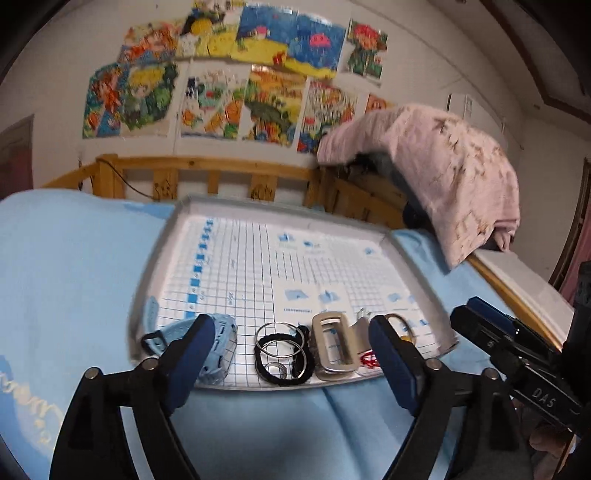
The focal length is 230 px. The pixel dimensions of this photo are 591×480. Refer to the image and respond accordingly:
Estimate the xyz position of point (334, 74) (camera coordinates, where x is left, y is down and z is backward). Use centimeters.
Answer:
(-20.2, -86.1, -79.9)

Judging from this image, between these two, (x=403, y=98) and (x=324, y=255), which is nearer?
(x=324, y=255)

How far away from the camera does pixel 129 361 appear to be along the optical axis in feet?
0.457

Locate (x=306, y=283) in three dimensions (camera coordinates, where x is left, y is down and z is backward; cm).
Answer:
(-1.7, 3.1, -26.7)

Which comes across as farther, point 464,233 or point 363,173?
point 363,173

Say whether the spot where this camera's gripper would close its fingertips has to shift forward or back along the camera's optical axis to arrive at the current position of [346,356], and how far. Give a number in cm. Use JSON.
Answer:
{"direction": "forward", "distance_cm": 4.8}

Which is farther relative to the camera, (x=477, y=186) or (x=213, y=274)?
(x=477, y=186)

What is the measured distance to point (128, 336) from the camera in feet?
0.426

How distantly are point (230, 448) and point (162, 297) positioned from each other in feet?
0.486

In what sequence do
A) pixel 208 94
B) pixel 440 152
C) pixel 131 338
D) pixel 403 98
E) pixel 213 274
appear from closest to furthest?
pixel 131 338, pixel 213 274, pixel 440 152, pixel 208 94, pixel 403 98

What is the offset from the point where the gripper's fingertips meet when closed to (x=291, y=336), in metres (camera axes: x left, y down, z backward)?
(0.000, 0.039, -0.074)

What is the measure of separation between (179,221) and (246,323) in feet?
0.544

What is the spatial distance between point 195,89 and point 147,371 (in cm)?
105.3

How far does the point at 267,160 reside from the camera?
97.2 cm

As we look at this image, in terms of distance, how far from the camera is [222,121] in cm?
82.2

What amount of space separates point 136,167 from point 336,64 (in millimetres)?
1032

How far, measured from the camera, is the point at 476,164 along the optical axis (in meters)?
0.338

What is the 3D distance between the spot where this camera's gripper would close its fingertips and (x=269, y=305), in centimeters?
10.0

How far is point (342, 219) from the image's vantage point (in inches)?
14.64

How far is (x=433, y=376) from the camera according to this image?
0.060 m

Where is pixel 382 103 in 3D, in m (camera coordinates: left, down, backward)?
(-0.475, -0.805, -0.918)

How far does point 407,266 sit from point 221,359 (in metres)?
0.310

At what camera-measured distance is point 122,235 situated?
21.4 centimetres

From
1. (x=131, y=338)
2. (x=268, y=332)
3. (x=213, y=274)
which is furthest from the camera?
(x=213, y=274)

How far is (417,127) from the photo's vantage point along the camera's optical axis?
1.421 ft

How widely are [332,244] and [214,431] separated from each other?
29.6 cm

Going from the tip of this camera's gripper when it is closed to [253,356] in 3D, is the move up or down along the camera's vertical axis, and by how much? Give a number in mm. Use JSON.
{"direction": "down", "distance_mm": 51}
